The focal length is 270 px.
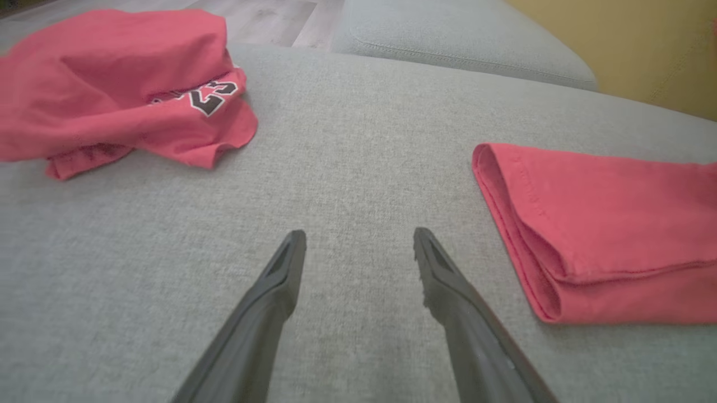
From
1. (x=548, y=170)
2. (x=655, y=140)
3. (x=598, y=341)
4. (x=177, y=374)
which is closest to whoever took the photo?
(x=177, y=374)

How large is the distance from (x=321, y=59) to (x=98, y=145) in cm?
23.5

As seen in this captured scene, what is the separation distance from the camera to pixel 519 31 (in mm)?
578

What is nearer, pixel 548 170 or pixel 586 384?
pixel 586 384

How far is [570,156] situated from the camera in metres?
0.18

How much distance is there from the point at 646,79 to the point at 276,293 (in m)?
0.78

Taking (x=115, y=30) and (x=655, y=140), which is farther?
(x=655, y=140)

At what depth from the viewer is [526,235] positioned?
14.5 cm

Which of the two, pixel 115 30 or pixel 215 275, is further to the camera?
pixel 115 30

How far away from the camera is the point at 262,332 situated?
0.220 feet

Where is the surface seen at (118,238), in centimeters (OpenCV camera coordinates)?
(-12.5, 1.3, 13.8)

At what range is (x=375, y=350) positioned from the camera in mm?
119

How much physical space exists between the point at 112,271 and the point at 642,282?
0.26 m

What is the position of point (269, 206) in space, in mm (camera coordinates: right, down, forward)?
(-51, -4, 157)

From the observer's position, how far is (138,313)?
11.8 cm

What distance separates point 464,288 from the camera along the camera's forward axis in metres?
0.08

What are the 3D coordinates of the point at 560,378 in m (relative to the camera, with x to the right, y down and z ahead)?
(0.091, 0.075, 0.119)

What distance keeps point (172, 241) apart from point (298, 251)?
88mm

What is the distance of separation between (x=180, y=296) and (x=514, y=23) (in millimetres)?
821

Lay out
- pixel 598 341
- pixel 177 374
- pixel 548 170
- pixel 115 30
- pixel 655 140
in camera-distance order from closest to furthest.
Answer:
pixel 177 374
pixel 598 341
pixel 548 170
pixel 115 30
pixel 655 140

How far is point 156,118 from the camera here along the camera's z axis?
0.16 m

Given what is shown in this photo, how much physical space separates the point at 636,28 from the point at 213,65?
31.03 inches

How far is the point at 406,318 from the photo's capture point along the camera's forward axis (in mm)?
127
